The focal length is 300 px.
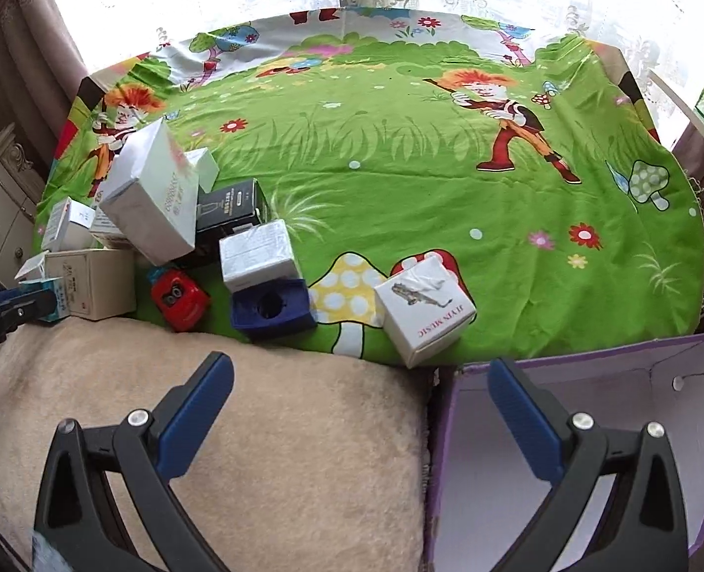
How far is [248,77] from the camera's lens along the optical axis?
40.7cm

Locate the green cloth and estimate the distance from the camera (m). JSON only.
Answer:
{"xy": [406, 181], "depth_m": 0.245}

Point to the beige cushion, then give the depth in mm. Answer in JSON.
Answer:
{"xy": [282, 452], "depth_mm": 114}

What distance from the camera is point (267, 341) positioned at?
18.3 centimetres

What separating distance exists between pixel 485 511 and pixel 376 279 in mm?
193

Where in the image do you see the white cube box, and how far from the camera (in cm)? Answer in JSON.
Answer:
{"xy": [423, 306], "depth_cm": 14.8}

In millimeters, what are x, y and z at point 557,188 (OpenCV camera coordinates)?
(193, -89, 227)

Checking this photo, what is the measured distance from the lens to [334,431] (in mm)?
131

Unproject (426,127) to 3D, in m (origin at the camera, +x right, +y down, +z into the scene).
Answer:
(0.078, -0.165, 0.281)

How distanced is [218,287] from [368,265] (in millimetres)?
113

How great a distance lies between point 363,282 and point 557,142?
0.933 ft

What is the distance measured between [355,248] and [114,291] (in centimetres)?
19.2

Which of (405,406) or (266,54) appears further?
(266,54)

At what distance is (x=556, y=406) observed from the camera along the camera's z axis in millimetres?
69

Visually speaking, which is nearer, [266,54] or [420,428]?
[420,428]

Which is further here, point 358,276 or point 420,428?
point 358,276

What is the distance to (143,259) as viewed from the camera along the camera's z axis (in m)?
0.210

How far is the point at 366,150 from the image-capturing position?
267 millimetres

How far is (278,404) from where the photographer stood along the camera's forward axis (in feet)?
0.439

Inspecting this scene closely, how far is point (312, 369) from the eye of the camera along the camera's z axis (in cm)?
16.1
